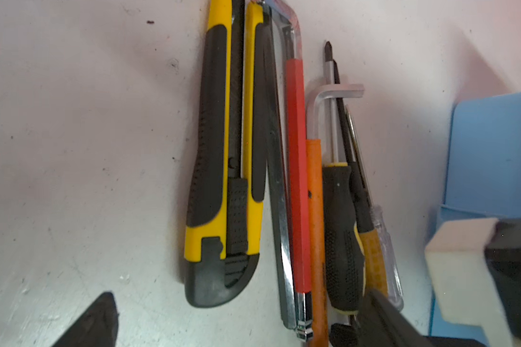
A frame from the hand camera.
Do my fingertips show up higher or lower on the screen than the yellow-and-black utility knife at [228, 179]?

lower

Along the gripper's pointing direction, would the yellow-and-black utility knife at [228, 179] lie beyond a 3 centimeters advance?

yep

